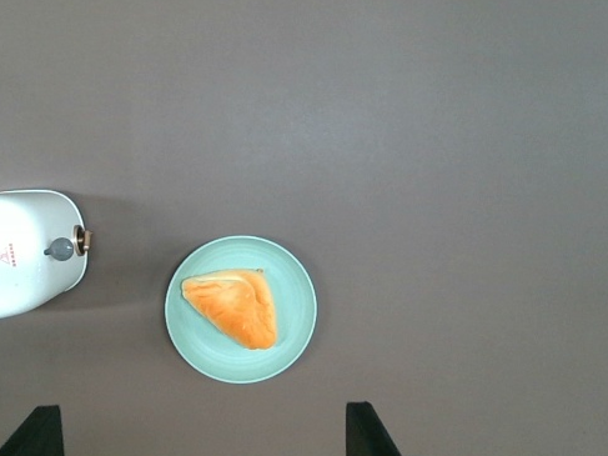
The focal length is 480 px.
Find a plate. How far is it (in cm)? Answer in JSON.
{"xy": [206, 349], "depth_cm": 65.4}
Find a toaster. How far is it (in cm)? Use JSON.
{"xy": [24, 259], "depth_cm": 48.3}
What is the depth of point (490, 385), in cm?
67.7
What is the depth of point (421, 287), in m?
0.66
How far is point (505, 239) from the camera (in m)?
0.66
